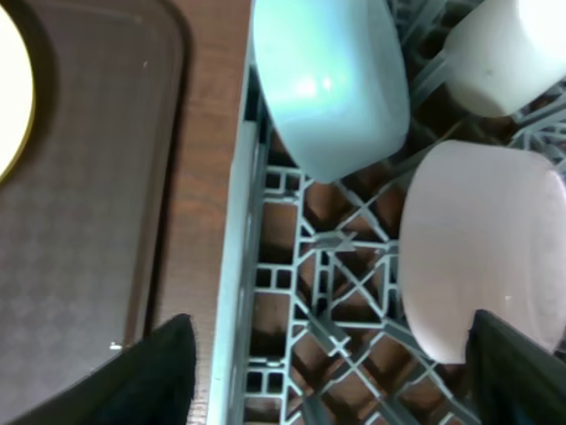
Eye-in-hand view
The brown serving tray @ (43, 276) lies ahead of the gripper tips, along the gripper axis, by 14.2 cm.
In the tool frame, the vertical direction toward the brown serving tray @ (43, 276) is down.
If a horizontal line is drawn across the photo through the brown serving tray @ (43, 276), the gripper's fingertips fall below it.
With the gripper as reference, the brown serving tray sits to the left.
